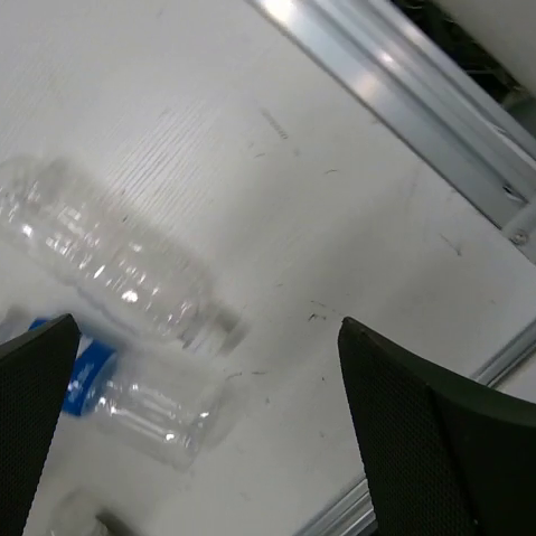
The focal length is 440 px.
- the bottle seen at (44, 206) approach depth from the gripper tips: 19.5cm.
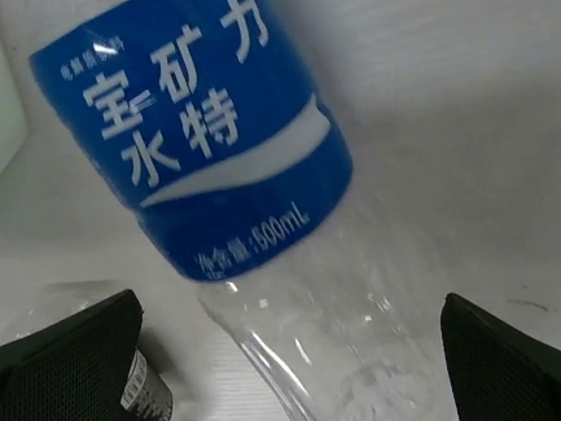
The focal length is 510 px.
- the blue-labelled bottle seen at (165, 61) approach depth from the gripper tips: 1.6cm.
